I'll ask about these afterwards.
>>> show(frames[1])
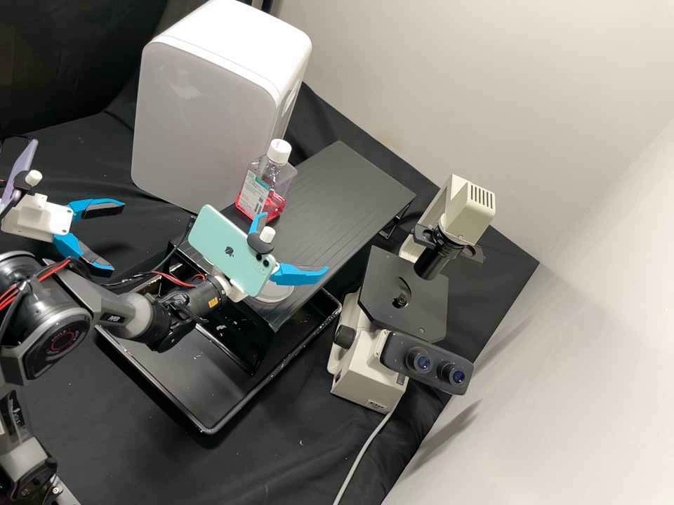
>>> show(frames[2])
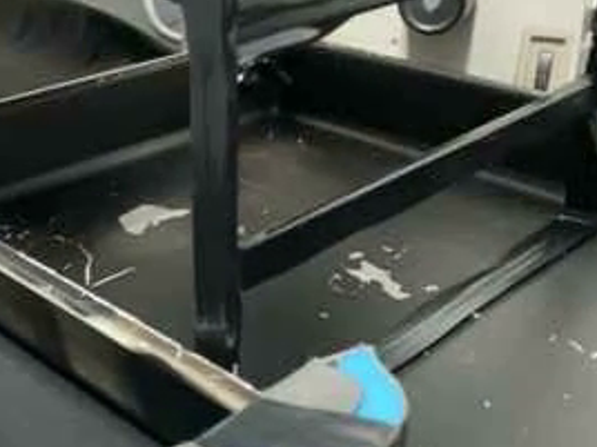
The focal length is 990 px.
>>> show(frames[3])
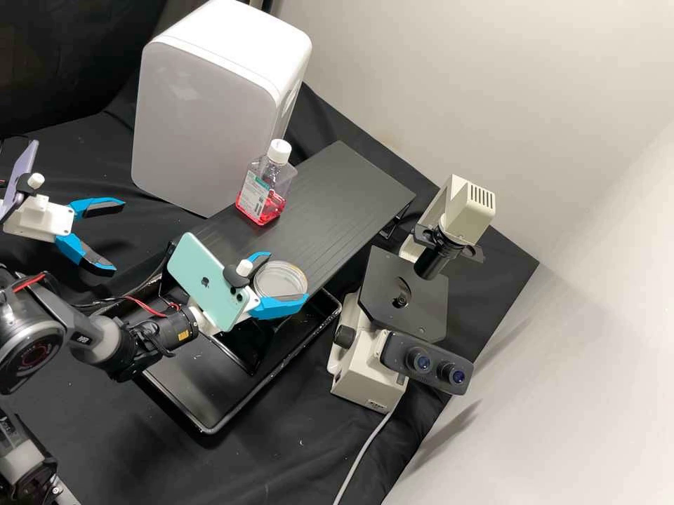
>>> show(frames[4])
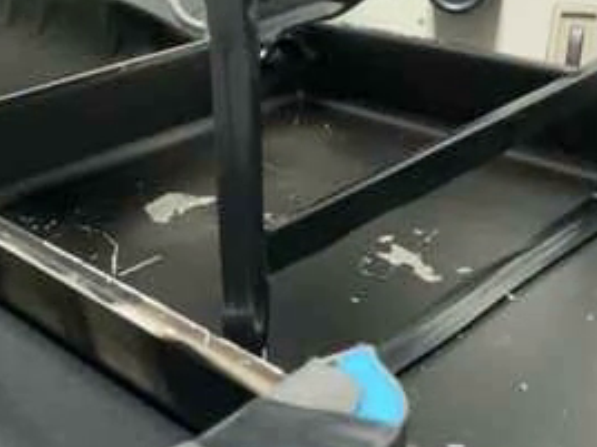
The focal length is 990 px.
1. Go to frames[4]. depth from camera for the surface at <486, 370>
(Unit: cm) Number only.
32.2
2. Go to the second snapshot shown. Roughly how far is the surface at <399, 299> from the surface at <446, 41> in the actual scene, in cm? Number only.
25.8
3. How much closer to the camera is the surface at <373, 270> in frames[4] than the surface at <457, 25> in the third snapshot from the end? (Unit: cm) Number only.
20.6
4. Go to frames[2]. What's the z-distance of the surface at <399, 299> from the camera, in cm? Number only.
38.0
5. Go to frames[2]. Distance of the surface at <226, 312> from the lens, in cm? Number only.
26.8
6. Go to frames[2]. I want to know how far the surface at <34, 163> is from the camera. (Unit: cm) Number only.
46.7
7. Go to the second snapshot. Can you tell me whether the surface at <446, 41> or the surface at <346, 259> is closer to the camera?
surface at <346, 259>
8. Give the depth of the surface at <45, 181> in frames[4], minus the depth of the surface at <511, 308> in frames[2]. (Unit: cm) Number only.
8.5
